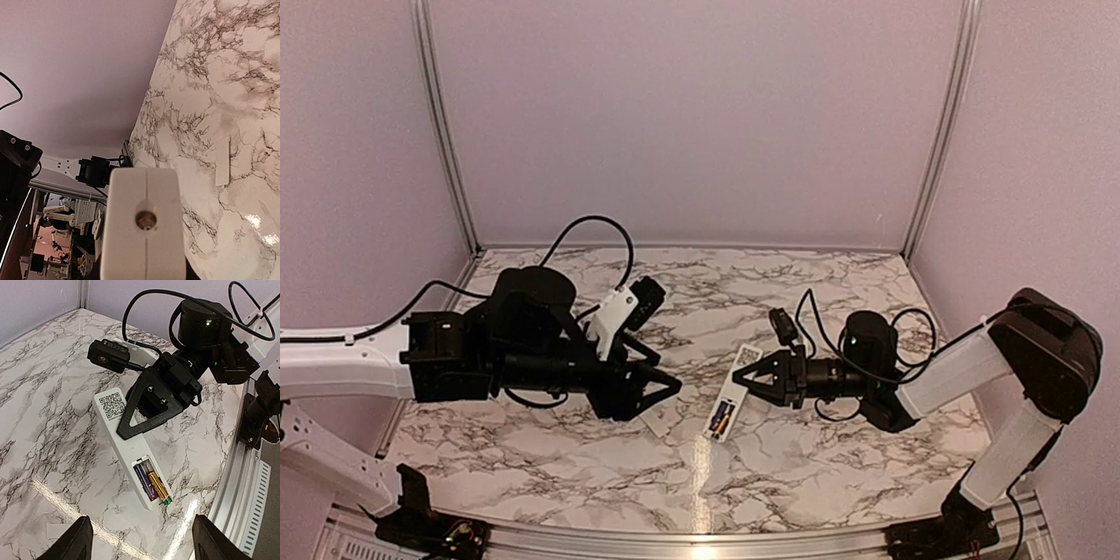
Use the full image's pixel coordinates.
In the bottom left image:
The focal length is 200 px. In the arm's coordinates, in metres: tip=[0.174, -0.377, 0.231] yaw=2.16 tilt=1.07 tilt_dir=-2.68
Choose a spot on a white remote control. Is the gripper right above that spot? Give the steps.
White remote control: pixel (116, 426)
Spot straight below the gripper: (112, 541)
Gap right in the picture ≈ -0.013 m (measured parallel to the ground, though from here the point appears right of the landing spot)
Gap up in the picture ≈ 0.114 m
Picture right, in the arm's axes = (cos(yaw), sin(yaw)) = (cos(2.16), sin(2.16)) = (-0.556, 0.831)
Picture up, in the arm's axes = (-sin(yaw), cos(yaw)) = (-0.831, -0.556)
Move = gap right × picture right + gap up × picture up = -0.013 × (-0.556, 0.831) + 0.114 × (-0.831, -0.556) = (-0.088, -0.074) m
Target = tip + move = (0.174, -0.377) + (-0.088, -0.074) = (0.086, -0.451) m
Distance to move = √((-0.088)² + (-0.074)²) = 0.115 m
Lined up (within 0.02 m)? 0.115 ≥ 0.02, so no
